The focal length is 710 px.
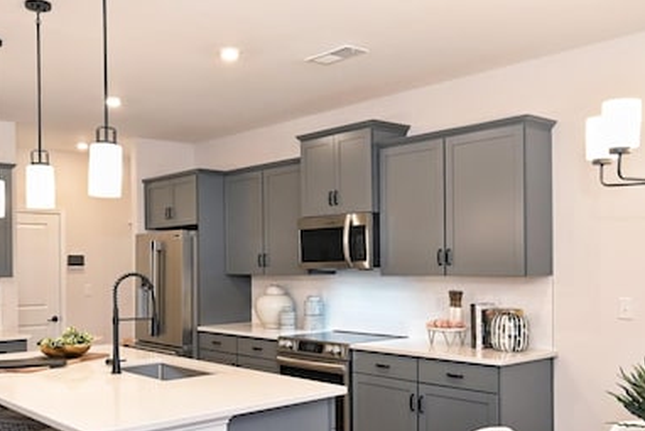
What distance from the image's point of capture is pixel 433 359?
4.17 metres

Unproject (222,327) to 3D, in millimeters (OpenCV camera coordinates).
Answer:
(-875, 970, 6073)

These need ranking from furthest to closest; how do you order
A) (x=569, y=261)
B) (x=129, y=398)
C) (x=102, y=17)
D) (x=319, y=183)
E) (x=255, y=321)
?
(x=255, y=321)
(x=319, y=183)
(x=569, y=261)
(x=102, y=17)
(x=129, y=398)

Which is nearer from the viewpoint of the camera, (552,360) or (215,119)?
(552,360)

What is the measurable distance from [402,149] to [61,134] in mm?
3437

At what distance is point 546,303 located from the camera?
4.31 metres

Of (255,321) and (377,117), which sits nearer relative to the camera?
(377,117)

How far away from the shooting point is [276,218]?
5.84 m

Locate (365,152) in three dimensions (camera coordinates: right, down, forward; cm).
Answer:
(29, -42, 492)

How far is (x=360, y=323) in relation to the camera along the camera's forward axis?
543cm

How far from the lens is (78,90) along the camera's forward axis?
4.95m

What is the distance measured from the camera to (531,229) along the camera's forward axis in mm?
4162

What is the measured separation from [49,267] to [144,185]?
1.54 meters

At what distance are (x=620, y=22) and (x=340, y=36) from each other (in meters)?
1.44

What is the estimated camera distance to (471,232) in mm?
4370

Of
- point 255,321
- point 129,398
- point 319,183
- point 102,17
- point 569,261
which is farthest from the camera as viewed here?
point 255,321

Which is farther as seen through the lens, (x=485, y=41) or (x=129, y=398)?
(x=485, y=41)

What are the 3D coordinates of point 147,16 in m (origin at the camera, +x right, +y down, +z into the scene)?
(-0.87, -0.98, 3.55)

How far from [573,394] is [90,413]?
286 cm

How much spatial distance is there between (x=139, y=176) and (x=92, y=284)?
5.61ft

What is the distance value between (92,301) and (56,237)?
84 cm

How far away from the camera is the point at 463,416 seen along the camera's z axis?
13.2ft

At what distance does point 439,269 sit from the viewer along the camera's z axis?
4518mm
